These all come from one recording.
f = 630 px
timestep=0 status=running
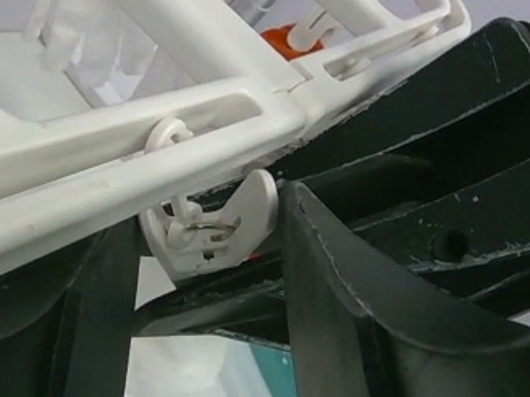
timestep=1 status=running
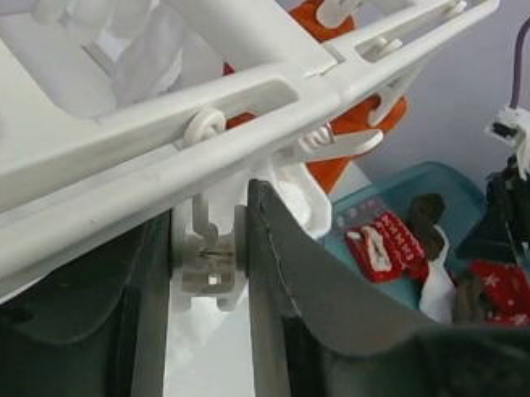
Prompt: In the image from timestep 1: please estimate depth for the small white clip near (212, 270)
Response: ~12.5 centimeters

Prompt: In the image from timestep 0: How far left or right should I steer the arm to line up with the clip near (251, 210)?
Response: right by 1.0 centimeters

